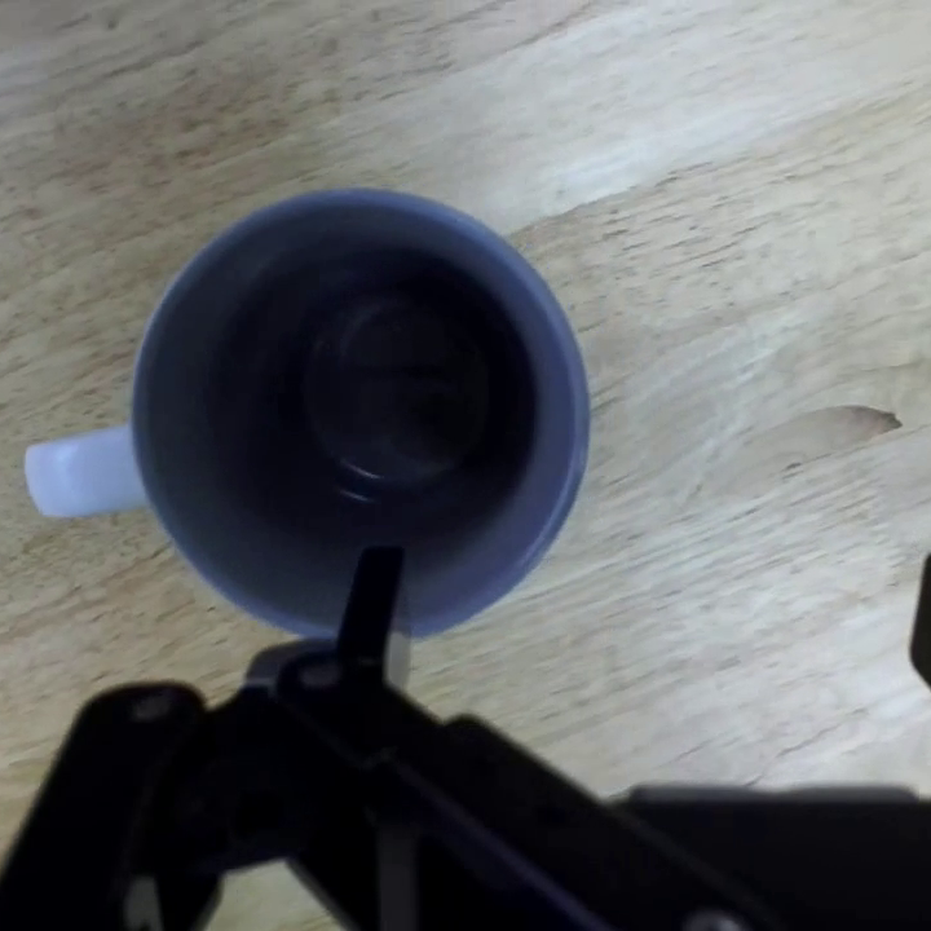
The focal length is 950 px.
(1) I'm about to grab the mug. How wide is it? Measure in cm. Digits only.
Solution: 8.3
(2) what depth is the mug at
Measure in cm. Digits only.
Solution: 29.2
